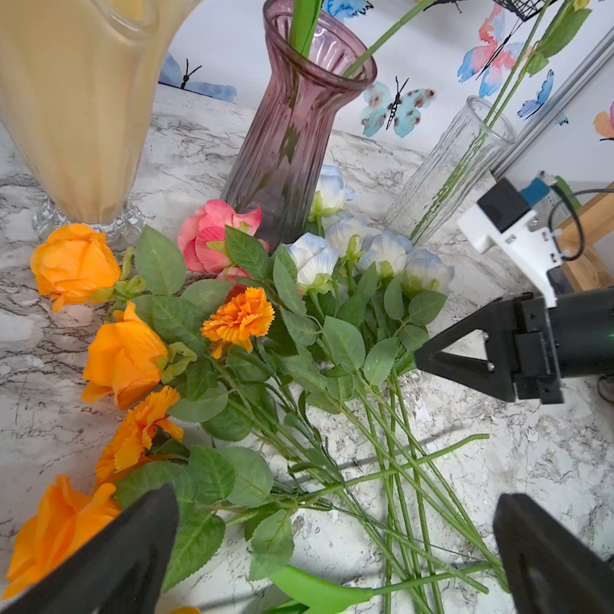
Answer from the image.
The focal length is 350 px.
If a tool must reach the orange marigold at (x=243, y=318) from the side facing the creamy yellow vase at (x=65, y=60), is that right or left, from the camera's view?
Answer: Left.
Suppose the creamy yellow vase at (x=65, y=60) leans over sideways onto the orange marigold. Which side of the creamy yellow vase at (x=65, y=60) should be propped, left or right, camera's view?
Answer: Right.
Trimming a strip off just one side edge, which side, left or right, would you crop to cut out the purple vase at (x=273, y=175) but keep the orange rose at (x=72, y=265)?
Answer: Right.
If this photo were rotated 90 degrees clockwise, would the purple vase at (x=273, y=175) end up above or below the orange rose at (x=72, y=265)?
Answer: Below.
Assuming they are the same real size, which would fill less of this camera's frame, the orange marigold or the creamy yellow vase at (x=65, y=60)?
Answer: The orange marigold.
